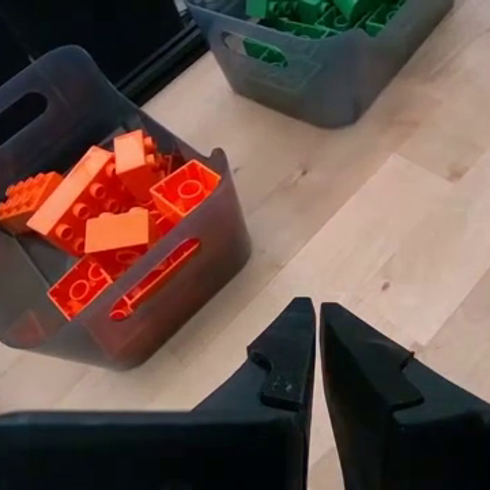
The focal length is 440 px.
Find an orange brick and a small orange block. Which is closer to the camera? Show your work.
Orange brick: pixel (142, 164), depth ≈ 26.8 cm
Small orange block: pixel (188, 185), depth ≈ 24.2 cm
Depths: 24.2 < 26.8
Closer to the camera: small orange block
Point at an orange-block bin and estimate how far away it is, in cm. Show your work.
Position in the image: (121, 233)
Endpoints: (95, 258), (143, 209)
Size in pixels = √((143 − 95)² + (258 − 209)²) = 69 px
True size ≈ 3.4 cm
Depth = focal length × true size / size in pixels = 440 × 3.4 / 69 = 21.7 cm
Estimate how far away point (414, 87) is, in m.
0.324
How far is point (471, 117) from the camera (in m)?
0.299
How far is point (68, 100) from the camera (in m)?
0.329
